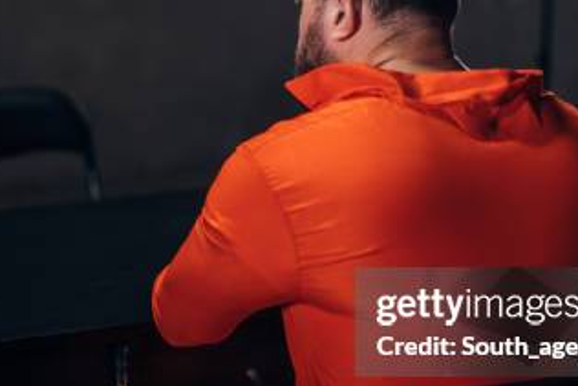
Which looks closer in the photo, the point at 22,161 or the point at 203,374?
the point at 203,374

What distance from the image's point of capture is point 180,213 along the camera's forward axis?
8.19ft

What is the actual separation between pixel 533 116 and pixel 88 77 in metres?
4.36

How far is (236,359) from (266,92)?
4.01 metres

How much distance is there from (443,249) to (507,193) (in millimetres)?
100

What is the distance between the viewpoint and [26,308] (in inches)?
76.0

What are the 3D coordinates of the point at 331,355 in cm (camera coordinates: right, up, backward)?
(5, -19, -152)

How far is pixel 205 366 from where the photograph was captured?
208 centimetres

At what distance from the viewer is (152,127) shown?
19.3 ft

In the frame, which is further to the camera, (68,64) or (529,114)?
(68,64)

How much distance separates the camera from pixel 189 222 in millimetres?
2431

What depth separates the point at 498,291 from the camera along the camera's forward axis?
150 centimetres

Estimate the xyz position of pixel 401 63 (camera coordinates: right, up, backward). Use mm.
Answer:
(142, 164, -1609)

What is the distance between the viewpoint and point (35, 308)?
193 centimetres

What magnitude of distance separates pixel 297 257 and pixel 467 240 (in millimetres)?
197

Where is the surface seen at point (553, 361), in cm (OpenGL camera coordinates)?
(32, -20, -154)

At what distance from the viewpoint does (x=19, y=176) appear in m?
5.62

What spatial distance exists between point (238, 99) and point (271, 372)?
3.93 m

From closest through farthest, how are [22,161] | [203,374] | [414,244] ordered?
[414,244], [203,374], [22,161]

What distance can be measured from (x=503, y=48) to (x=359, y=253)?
5212 mm

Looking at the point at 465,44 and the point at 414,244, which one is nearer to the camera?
the point at 414,244

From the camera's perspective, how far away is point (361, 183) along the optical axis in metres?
1.43

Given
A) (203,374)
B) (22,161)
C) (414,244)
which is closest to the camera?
(414,244)
